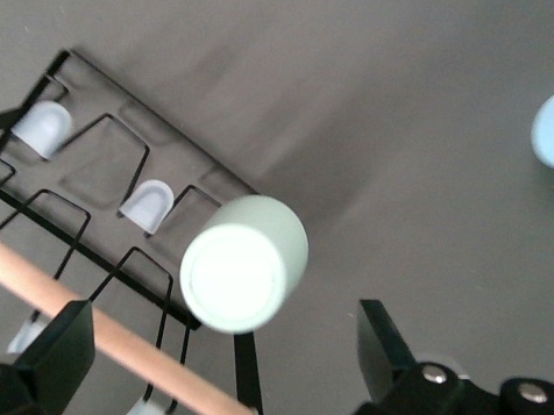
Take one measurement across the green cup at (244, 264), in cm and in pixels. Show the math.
Actual size ≈ 5.7 cm
Edge pixels: (200, 231), (288, 297)
Size in the image = √((288 − 200)² + (297 − 231)²) = 110 px
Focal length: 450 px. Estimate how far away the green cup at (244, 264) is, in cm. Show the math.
Distance from the camera = focal length × actual size / size in the image = 450 × 5.7 / 110 = 23.3 cm
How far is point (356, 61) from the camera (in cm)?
36.9
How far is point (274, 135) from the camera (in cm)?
37.6
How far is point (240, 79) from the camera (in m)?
0.36
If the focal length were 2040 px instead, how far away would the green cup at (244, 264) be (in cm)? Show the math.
Distance from the camera = focal length × actual size / size in the image = 2040 × 5.7 / 110 = 105.7 cm
